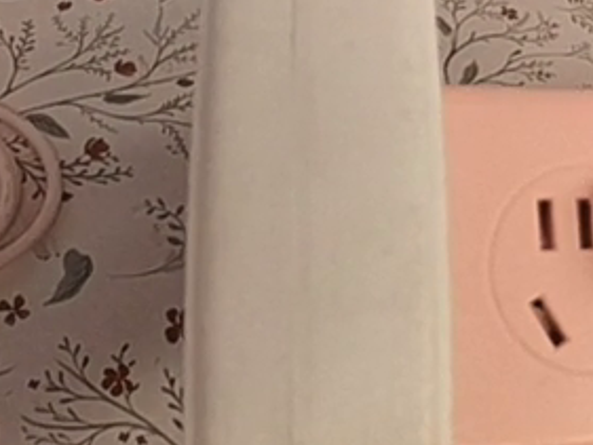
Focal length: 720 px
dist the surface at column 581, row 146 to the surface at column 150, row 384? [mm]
209mm
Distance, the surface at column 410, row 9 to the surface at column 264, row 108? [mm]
22mm
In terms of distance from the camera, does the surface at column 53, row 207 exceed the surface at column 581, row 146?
yes
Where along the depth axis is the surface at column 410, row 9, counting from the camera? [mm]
84mm
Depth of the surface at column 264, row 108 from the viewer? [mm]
81mm
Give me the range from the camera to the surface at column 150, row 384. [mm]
270mm
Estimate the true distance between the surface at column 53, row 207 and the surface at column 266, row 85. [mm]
235mm
